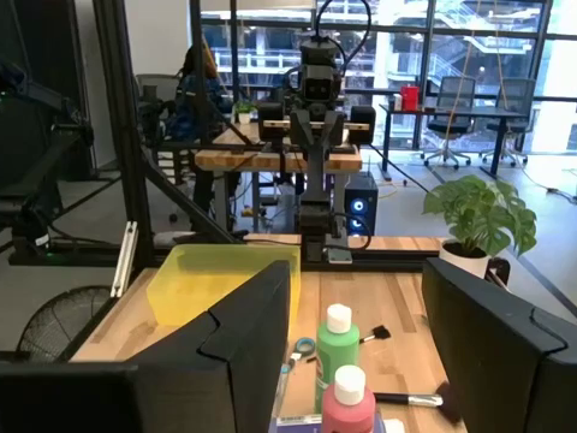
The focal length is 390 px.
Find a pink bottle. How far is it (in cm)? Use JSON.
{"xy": [348, 397], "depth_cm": 34.3}
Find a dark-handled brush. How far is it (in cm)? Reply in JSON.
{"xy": [380, 331], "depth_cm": 66.0}
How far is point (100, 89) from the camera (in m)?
3.608
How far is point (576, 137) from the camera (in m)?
4.938
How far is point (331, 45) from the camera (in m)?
0.629
